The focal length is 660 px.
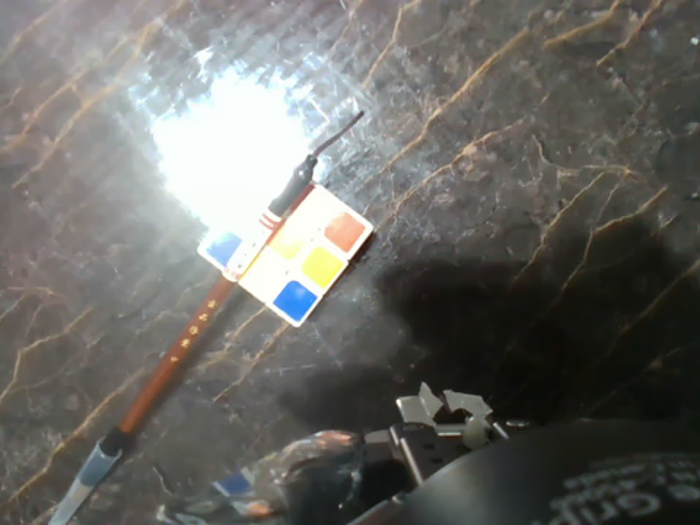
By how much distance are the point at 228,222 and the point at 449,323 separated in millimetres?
131

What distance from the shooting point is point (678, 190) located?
0.342m

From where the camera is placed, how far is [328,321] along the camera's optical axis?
33.8 centimetres

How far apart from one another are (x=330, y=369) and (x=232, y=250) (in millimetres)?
98

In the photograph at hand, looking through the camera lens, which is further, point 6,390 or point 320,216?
point 6,390

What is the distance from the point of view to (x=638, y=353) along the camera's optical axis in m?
0.347

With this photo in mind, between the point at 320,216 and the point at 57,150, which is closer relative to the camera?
the point at 320,216

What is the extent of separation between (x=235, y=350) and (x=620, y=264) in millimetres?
201

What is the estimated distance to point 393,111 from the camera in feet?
1.089

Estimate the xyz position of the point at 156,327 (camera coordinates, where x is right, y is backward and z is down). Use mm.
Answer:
(-98, -333, 33)

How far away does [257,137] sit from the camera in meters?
0.329

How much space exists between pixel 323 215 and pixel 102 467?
16.2 cm

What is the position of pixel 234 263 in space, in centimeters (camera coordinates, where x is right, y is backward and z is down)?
(-4.8, -26.9, 0.0)

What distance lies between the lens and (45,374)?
13.06 inches

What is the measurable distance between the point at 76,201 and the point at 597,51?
0.883 ft

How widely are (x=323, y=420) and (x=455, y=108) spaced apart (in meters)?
0.173

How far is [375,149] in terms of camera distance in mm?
333

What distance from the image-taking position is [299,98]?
0.329m

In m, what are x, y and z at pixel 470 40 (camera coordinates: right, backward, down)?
(0.059, -0.331, -0.110)

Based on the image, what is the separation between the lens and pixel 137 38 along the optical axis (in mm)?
321
